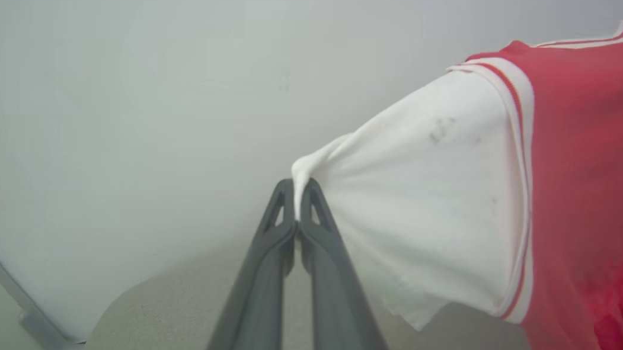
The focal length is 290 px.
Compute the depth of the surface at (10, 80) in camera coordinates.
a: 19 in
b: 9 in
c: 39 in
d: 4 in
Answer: a
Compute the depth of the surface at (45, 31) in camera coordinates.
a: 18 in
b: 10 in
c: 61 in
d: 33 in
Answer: a
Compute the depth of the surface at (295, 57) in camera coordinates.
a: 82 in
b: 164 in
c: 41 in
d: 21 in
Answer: d
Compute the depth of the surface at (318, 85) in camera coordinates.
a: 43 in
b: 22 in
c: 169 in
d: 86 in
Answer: b
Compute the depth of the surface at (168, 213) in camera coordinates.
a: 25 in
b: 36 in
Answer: a
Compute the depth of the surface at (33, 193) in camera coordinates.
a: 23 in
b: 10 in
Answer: a
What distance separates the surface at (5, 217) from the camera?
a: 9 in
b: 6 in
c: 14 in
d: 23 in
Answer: d
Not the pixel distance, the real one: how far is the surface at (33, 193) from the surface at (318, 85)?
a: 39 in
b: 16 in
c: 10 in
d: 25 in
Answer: d
